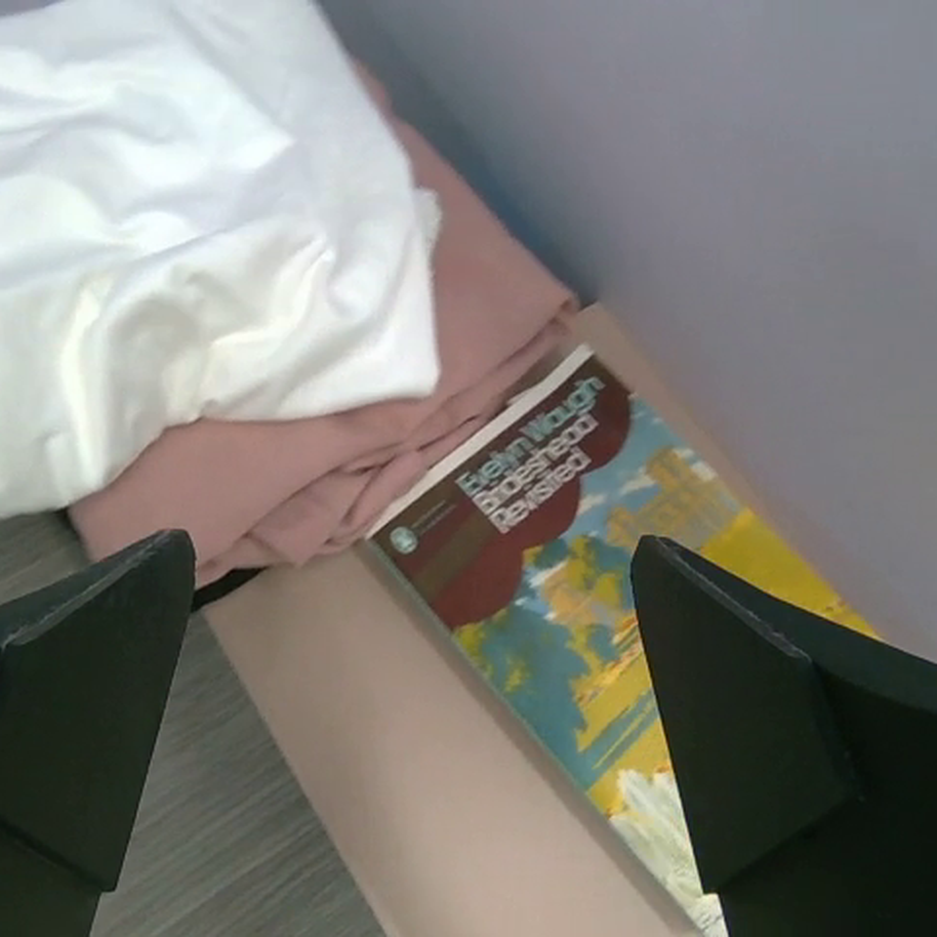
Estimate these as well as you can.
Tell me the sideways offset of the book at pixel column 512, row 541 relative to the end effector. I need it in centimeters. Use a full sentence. The sideways correction needed to align the end effector with the book at pixel column 512, row 541 is 3.8 cm to the right.
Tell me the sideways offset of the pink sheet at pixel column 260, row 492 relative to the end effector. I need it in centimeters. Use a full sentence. The sideways correction needed to align the end effector with the pink sheet at pixel column 260, row 492 is 5.4 cm to the left.
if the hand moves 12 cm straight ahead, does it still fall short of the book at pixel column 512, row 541 no
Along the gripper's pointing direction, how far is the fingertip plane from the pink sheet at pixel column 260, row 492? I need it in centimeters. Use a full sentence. The pink sheet at pixel column 260, row 492 lies ahead of the gripper tips, along the gripper axis, by 8.3 cm.
